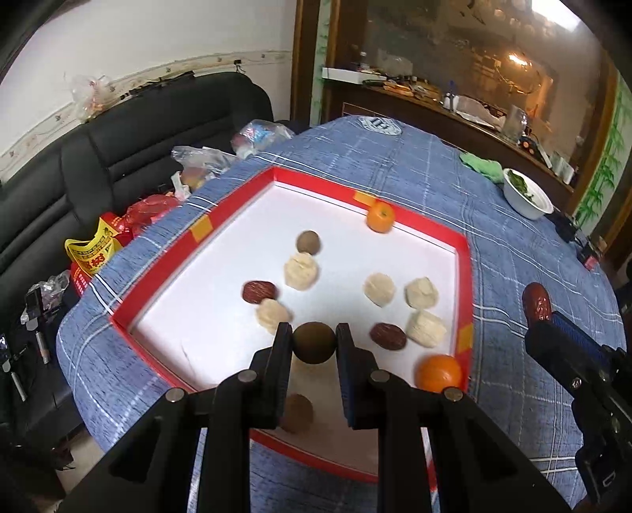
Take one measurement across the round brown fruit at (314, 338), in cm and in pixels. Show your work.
Actual size ~ 2.0 cm
Edge pixels: (314, 321), (314, 364)
Apparent size = 364 - 321 = 43 px
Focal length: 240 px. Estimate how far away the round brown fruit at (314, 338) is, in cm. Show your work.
Distance from the camera = focal length * actual size / apparent size = 240 * 2.0 / 43 = 11.2 cm
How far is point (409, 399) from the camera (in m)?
0.06
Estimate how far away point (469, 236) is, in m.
0.28
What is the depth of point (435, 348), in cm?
17.0
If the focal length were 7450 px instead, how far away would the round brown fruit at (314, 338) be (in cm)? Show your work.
Distance from the camera = focal length * actual size / apparent size = 7450 * 2.0 / 43 = 346.5 cm
